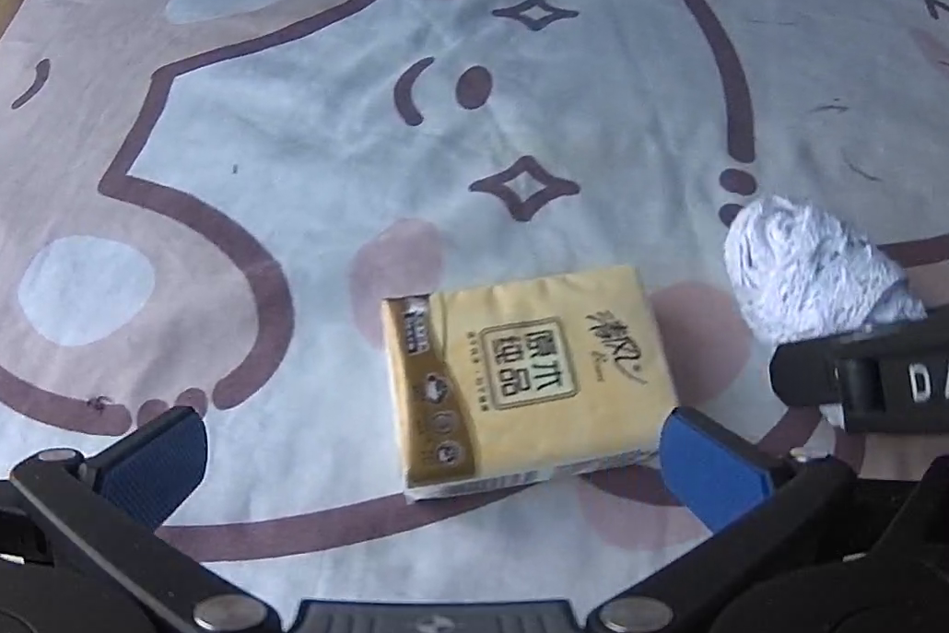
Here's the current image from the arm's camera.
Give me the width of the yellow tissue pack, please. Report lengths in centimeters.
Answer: 7.4 cm.
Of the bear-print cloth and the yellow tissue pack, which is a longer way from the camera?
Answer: The bear-print cloth.
